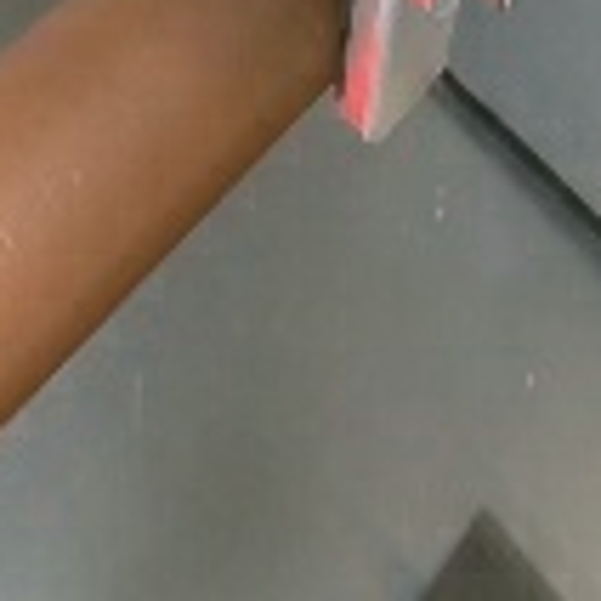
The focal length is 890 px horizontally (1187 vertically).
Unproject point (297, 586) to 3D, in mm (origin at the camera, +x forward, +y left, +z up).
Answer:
(329, 2, -76)

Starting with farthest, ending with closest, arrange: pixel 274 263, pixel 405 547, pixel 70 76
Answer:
pixel 274 263
pixel 405 547
pixel 70 76

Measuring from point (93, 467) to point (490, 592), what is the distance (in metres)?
0.14

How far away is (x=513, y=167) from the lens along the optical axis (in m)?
0.40

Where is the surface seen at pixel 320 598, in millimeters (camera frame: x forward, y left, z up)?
(328, -6, -79)

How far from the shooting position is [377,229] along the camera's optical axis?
380 mm

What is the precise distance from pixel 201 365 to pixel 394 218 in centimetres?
9.6

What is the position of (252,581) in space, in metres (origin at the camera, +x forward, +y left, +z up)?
(0.328, 0.018, -0.075)

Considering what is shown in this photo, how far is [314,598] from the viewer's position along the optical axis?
32.8 cm

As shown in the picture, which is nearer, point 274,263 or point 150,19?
point 150,19

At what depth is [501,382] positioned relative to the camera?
14.25 inches

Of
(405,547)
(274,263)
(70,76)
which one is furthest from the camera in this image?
(274,263)

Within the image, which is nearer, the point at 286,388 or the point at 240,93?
the point at 240,93

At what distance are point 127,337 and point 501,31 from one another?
0.19 m

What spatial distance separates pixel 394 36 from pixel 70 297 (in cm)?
5.2

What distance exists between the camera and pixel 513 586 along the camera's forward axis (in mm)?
302

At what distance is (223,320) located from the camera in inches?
14.19

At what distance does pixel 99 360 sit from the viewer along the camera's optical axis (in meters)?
0.35

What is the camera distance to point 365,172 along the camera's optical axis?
0.39 m

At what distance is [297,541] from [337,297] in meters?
0.08

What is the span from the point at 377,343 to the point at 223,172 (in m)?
0.24

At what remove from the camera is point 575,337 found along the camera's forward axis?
1.219ft
